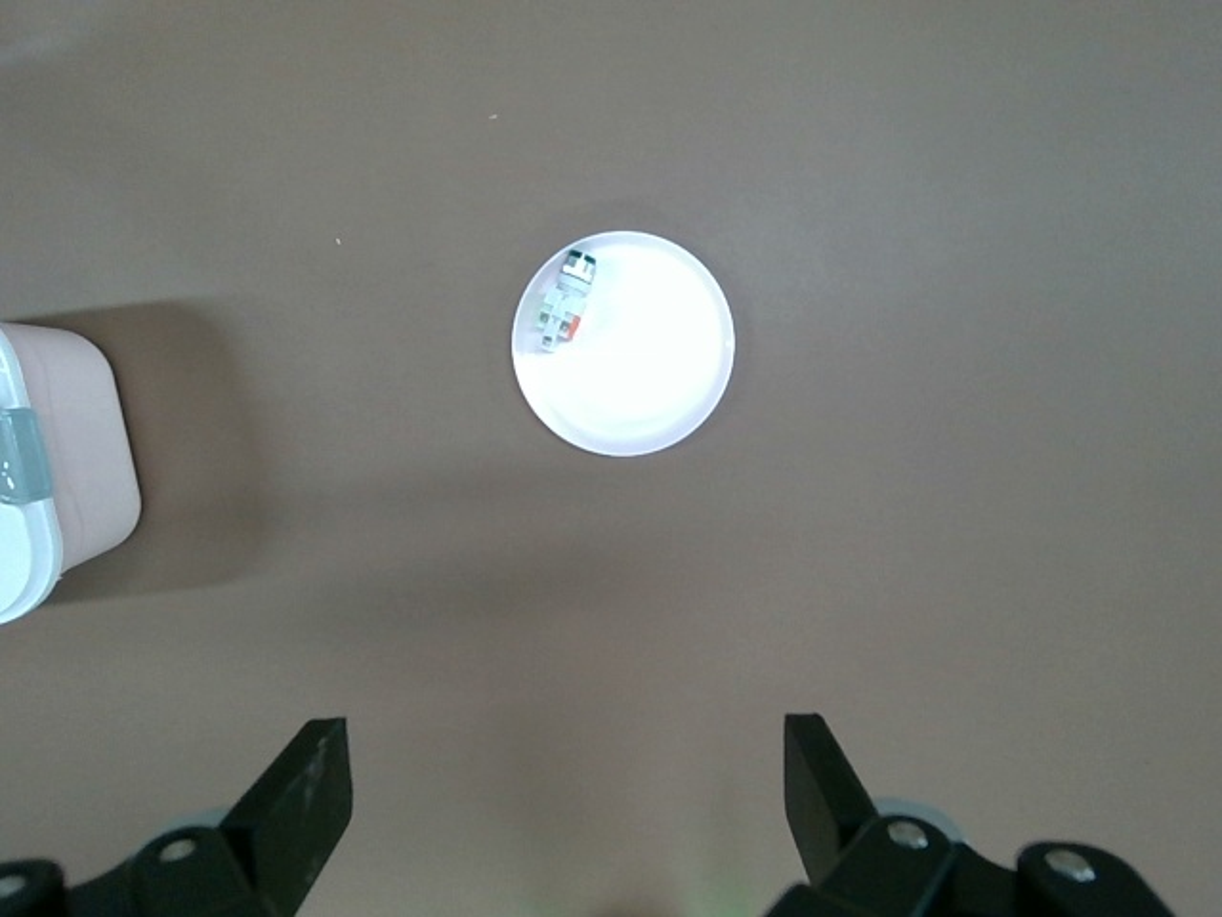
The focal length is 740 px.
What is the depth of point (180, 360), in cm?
64.5
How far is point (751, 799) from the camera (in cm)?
68.6
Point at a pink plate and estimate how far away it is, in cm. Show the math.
Position in the image: (650, 373)
Edge pixels: (510, 343), (734, 343)
Apparent size = 734 - 510 = 224 px
Actual size: about 18.6 cm
Distance = focal length * actual size / apparent size = 740 * 18.6 / 224 = 61.4 cm
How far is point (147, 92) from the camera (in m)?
0.612
